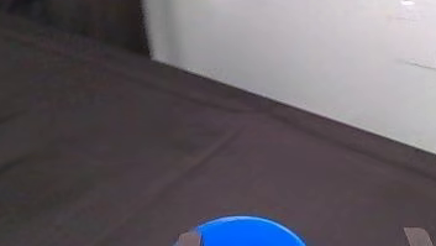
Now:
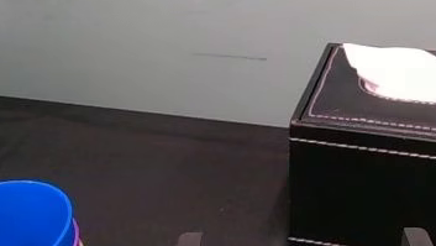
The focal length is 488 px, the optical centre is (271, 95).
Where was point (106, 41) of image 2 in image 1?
[313, 34]
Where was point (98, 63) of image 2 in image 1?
[301, 53]
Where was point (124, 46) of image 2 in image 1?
[329, 41]
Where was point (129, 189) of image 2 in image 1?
[331, 208]
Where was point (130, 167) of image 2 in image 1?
[333, 184]
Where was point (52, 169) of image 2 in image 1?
[263, 170]
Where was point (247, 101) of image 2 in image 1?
out of view
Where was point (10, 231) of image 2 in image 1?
out of view
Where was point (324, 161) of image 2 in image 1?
out of view
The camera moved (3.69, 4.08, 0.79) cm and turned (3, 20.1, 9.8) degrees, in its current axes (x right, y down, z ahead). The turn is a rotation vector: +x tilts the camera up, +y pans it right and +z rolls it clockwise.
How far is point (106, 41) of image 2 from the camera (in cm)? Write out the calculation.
Same point in image 1: (313, 34)
Lens distortion: small
With the camera's turn undone = (313, 34) rotated by (-3, -20.1, -9.8) degrees = (130, 67)
Disparity in y = 67 - 41 = 26 px
Pixels from centre = 67 - 95 = -28 px
Depth = (focal length × move down - pixels from centre × move ahead) / disparity = (488 × 4.08 - (-28) × 0.79) / 26 = (1991.04 - (-22.12)) / 26 = 2013.16 / 26 = 77.4 cm
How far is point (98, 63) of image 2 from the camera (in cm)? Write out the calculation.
Same point in image 1: (301, 53)
Lens distortion: small
With the camera's turn undone = (301, 53) rotated by (-3, -20.1, -9.8) degrees = (121, 88)
Disparity in y = 88 - 63 = 25 px
Pixels from centre = 88 - 95 = -7 px
Depth = (focal length × move down - pixels from centre × move ahead) / disparity = (488 × 4.08 - (-7) × 0.79) / 25 = (1991.04 - (-5.53)) / 25 = 1996.57 / 25 = 79.9 cm
